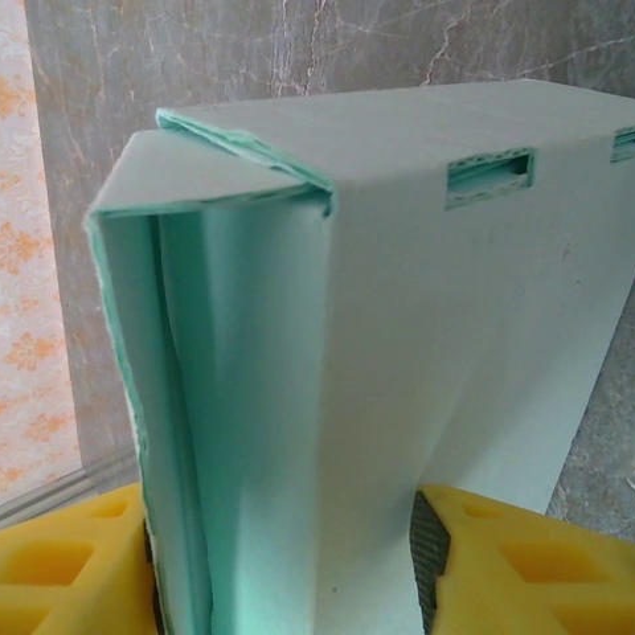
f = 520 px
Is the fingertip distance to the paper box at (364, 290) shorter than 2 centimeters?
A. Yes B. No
B
